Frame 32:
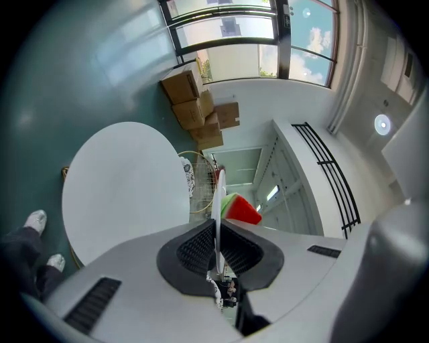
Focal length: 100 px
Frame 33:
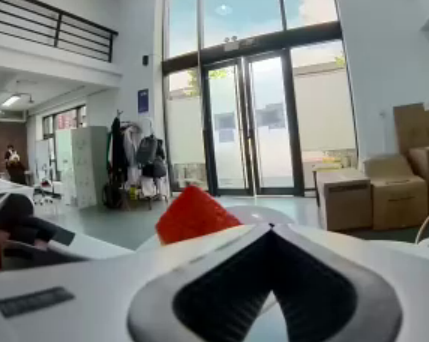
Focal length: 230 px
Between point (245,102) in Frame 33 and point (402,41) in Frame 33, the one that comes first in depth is point (402,41) in Frame 33.
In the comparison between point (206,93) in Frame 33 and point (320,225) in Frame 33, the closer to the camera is point (320,225) in Frame 33.
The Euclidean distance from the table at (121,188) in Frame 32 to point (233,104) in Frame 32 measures 2.56 m.
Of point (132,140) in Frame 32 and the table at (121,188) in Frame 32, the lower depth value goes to the table at (121,188) in Frame 32.
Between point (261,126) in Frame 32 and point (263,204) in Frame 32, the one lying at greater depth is point (263,204) in Frame 32.
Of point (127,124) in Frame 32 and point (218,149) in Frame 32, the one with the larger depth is point (218,149) in Frame 32.
